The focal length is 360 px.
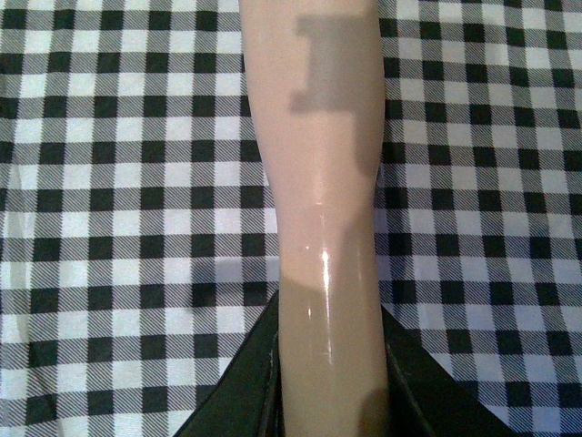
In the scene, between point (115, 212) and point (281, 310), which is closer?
point (281, 310)

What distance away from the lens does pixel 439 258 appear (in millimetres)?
149

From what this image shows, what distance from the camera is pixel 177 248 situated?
0.143m

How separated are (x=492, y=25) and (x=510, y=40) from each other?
0.035 feet

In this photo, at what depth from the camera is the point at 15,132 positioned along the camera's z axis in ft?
0.477

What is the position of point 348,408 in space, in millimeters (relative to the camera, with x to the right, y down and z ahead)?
(11, 36, 70)

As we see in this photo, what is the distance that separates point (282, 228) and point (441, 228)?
9.1 centimetres

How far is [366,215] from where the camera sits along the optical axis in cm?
8.4

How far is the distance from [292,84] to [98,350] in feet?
0.396

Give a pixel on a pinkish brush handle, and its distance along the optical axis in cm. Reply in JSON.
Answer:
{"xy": [318, 182], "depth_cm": 8.2}

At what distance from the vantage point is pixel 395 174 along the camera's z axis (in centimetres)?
15.3

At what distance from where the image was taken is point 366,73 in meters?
0.088

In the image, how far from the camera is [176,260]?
0.143m

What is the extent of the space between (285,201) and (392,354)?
0.041m

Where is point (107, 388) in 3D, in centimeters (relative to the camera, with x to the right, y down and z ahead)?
(-6.9, 6.2, 13.5)

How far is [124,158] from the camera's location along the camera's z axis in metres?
0.147

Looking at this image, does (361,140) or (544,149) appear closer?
(361,140)
